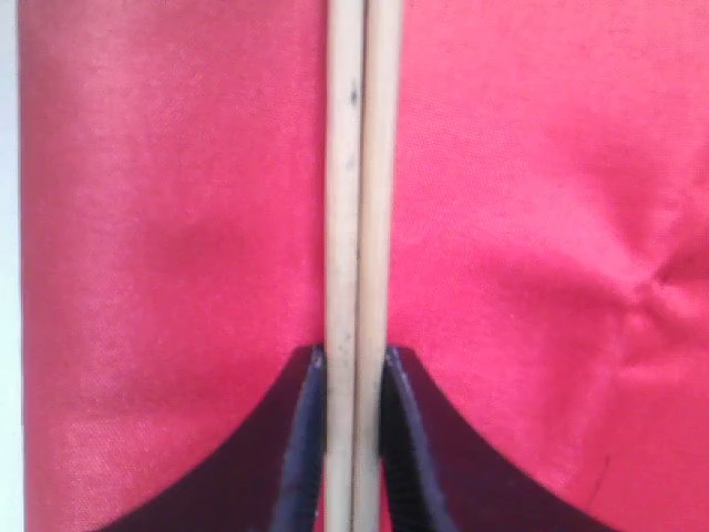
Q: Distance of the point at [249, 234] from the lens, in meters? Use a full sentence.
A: The point at [249, 234] appears at a camera distance of 0.110 m.
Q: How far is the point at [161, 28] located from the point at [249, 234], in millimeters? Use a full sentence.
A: The distance separating the point at [161, 28] and the point at [249, 234] is roughly 41 mm.
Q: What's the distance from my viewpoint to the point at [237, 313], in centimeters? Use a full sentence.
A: The point at [237, 313] lies at roughly 11.4 cm from the camera.
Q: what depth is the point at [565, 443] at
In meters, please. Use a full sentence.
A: Along the camera's viewing axis, the point at [565, 443] is 0.122 m out.
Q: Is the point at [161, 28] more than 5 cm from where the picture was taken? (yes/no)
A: yes
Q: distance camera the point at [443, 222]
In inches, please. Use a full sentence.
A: The estimated depth of the point at [443, 222] from the camera is 4.3 in.
